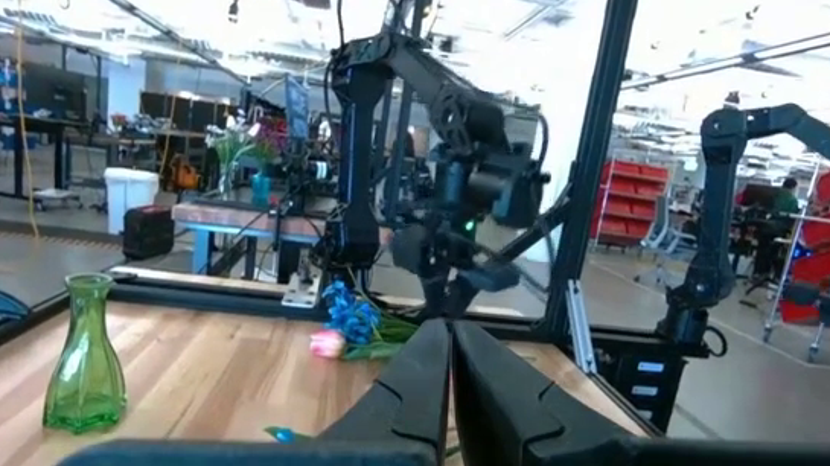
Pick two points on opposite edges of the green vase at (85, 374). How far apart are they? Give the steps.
Physical size: about 13.8 cm
Opposite edges: (85, 274), (85, 431)
Size in the image = 431 - 274 = 157 px
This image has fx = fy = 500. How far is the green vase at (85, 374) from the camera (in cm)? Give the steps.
Depth = focal length * physical size / size in the image = 500 * 13.8 / 157 = 43.9 cm
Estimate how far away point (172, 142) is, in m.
4.66
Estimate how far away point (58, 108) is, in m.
4.58
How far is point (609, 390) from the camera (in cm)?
66.9
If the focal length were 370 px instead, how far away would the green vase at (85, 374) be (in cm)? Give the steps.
Depth = focal length * physical size / size in the image = 370 * 13.8 / 157 = 32.5 cm
